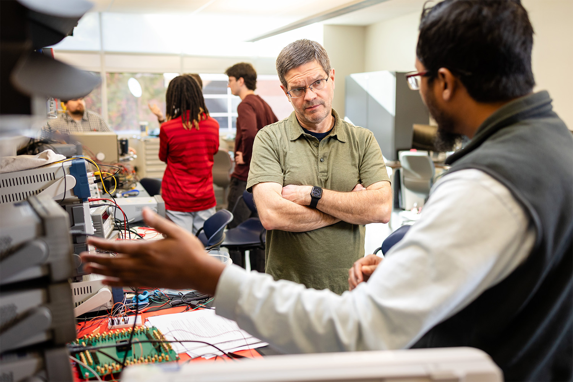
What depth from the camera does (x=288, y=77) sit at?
175cm

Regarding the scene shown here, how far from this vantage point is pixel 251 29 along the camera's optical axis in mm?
8305

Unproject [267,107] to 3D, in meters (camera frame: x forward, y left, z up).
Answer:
(3.88, 0.17, 0.77)

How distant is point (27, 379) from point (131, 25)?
327 inches

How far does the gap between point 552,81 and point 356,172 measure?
14.3 ft

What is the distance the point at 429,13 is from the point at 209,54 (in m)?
8.27

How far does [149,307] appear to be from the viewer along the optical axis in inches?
60.9

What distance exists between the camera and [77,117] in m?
4.56

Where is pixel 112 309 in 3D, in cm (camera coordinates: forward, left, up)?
(151, 62, -42)

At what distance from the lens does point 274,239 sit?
1.73 m

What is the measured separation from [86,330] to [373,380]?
3.73 ft

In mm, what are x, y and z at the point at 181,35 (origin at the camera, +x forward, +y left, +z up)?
(8258, 2050, 3044)

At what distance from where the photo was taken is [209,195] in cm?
344

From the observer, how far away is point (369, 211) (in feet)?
5.35

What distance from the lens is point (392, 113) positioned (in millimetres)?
6645

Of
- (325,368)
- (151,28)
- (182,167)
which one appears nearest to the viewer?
(325,368)

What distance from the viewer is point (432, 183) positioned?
209 inches

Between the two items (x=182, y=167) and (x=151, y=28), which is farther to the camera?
(x=151, y=28)

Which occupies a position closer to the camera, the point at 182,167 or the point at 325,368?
the point at 325,368

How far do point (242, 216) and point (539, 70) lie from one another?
3.92m

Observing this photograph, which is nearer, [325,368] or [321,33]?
[325,368]

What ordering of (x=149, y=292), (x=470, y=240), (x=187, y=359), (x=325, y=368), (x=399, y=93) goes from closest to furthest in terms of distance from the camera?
(x=325, y=368) < (x=470, y=240) < (x=187, y=359) < (x=149, y=292) < (x=399, y=93)

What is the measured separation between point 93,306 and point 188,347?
45 cm
